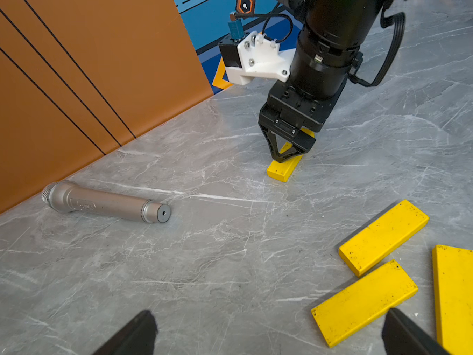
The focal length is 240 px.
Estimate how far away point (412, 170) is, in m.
0.289
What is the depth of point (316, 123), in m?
0.238
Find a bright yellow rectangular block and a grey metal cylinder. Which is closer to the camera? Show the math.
Bright yellow rectangular block: pixel (358, 305), depth ≈ 20.7 cm
Grey metal cylinder: pixel (66, 197), depth ≈ 36.4 cm
Depths: 20.7 < 36.4
Closer: bright yellow rectangular block
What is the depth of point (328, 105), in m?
0.250
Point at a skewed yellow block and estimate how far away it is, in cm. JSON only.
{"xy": [279, 171], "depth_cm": 32.3}
